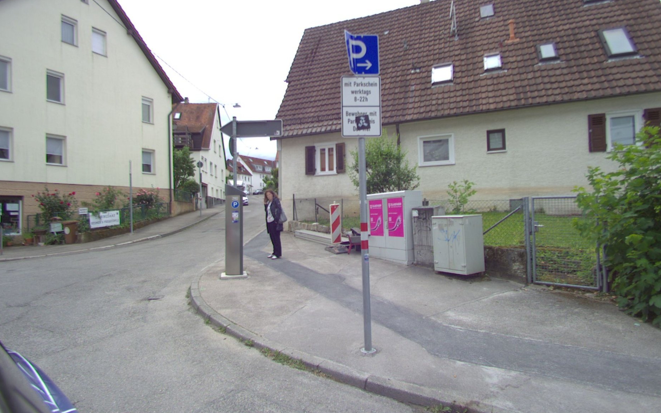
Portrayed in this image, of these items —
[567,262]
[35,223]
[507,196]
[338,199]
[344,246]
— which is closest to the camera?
[567,262]

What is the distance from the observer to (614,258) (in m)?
5.36

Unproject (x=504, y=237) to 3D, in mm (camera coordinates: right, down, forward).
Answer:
(3934, 679, 8131)

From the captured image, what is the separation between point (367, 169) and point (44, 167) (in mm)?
15544

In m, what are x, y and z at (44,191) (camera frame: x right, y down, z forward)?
(-13.46, -0.70, 16.34)

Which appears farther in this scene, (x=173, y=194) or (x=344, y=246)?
(x=173, y=194)

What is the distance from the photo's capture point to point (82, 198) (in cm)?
1781

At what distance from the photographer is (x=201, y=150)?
38.5 meters

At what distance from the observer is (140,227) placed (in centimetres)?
1718

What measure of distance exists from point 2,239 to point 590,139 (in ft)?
72.9

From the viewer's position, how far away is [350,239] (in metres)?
10.2

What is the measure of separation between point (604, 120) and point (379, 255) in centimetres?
831

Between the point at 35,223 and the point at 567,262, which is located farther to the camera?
the point at 35,223

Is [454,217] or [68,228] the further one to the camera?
[68,228]

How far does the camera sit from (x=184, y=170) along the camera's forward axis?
28.1 m

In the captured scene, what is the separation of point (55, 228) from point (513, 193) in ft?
56.9

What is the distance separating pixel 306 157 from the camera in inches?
564

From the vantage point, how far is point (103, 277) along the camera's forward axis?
7838 millimetres

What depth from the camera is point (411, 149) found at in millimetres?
12880

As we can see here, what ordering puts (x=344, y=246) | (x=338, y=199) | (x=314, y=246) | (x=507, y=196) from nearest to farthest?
(x=344, y=246) < (x=314, y=246) < (x=507, y=196) < (x=338, y=199)

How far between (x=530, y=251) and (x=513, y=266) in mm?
376

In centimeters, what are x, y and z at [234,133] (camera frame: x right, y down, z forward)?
(-209, -154, 762)

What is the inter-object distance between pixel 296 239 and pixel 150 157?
1404cm
